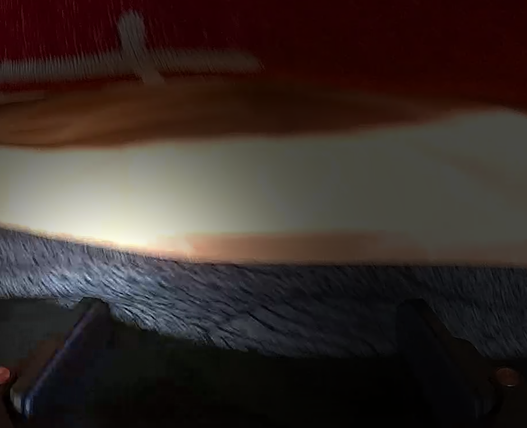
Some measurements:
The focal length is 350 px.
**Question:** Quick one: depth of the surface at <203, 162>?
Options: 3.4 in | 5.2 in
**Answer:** 5.2 in

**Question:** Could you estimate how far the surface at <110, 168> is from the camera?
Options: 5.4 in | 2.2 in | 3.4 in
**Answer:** 5.4 in

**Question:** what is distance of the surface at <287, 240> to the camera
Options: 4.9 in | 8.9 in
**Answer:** 4.9 in

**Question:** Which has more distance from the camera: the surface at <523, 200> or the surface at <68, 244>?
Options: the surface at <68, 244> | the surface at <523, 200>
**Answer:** the surface at <68, 244>

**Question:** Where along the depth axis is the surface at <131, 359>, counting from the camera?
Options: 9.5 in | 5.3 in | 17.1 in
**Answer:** 5.3 in

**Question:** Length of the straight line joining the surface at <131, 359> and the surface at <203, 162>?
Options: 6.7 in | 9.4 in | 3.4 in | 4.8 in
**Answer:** 3.4 in

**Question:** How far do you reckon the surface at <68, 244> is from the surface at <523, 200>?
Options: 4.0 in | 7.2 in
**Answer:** 7.2 in

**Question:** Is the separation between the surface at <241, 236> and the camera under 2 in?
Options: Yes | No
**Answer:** No

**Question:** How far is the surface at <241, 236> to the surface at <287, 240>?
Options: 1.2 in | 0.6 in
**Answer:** 0.6 in

